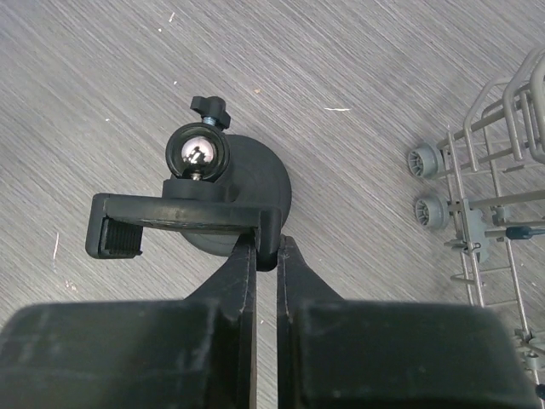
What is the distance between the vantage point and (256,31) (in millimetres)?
329

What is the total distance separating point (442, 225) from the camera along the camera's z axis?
293 millimetres

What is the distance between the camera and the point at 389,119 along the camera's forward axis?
0.33 m

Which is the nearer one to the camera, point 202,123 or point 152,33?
point 202,123

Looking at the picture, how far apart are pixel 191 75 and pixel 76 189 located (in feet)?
0.50

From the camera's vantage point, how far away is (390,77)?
0.33m

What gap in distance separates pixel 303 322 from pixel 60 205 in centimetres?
32.9

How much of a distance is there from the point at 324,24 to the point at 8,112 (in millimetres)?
315

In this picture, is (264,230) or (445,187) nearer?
(264,230)

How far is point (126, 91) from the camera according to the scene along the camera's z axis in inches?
12.45

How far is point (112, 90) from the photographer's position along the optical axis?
1.035 feet

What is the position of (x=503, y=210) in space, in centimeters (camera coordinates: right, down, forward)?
(19.9, 0.6, 28.5)

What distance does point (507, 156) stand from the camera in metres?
0.33

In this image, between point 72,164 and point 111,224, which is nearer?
point 111,224

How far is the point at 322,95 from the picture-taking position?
1.072 ft

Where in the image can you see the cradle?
[183, 214]

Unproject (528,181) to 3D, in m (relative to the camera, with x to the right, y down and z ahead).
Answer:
(0.254, -0.023, 0.329)

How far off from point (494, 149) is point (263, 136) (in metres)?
0.23
